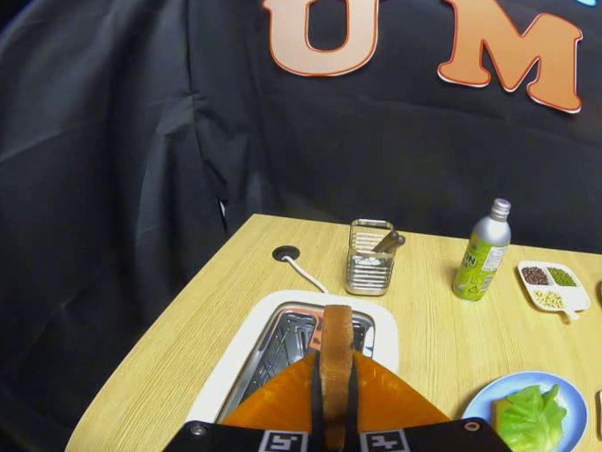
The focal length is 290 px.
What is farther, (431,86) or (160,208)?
(160,208)

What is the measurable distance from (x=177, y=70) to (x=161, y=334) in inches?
28.60

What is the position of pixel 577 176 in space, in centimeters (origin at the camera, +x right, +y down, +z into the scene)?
(67.5, -15.6, 45.5)

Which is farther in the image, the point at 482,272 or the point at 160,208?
the point at 160,208

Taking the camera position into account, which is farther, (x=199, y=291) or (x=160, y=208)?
(x=160, y=208)

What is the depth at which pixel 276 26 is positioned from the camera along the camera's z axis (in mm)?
569

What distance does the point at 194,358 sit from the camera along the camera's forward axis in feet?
1.097

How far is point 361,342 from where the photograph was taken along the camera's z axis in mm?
194

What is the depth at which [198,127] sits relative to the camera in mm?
755

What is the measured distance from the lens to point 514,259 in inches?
20.33

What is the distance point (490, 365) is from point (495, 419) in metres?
0.109

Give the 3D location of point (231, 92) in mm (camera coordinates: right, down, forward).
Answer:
(-211, -441, 738)

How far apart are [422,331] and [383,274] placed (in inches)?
4.77

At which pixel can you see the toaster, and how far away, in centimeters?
(258, 348), 19.0 centimeters

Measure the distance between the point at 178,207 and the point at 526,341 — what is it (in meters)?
0.906

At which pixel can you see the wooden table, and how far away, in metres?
(450, 340), 0.349 metres

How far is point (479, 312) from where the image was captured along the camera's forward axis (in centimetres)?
39.1

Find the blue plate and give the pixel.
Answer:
(575, 402)

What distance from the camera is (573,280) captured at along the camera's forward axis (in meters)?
0.399

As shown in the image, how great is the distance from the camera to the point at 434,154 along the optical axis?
0.612 meters
